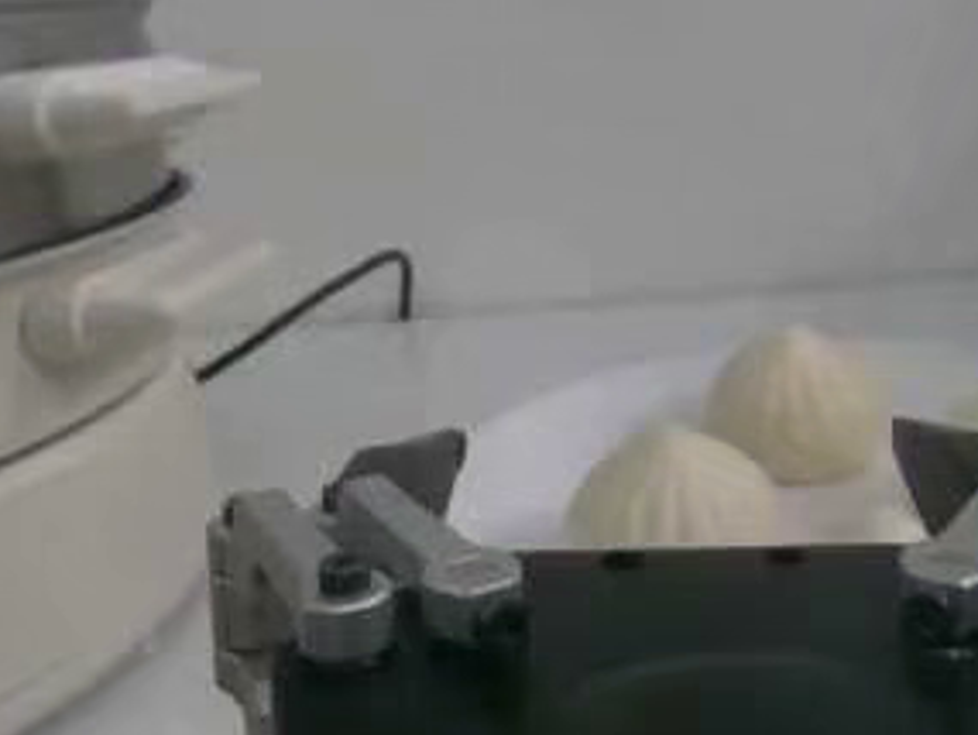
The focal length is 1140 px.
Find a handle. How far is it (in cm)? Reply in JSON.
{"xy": [63, 111], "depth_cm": 32.1}
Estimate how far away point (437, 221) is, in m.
0.745
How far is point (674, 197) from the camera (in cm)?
74.4
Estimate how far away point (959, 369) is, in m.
0.551
